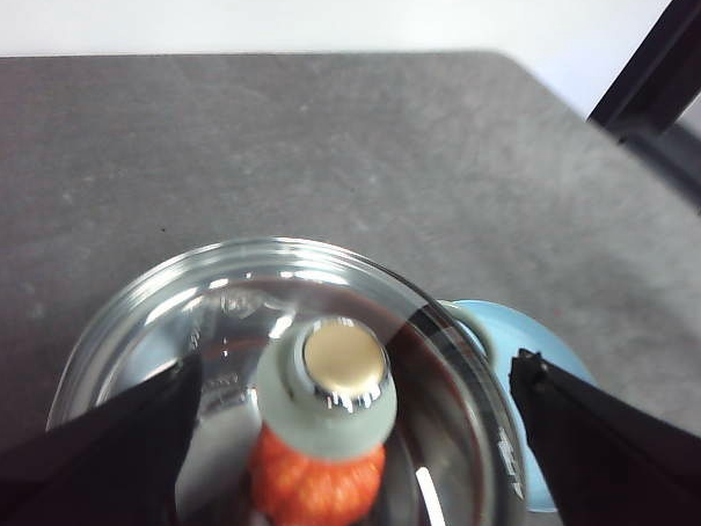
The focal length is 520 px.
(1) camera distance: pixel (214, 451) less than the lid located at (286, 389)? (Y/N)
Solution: N
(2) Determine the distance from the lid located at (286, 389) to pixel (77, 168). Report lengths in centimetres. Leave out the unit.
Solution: 39.9
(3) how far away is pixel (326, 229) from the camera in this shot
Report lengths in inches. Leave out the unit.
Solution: 22.7
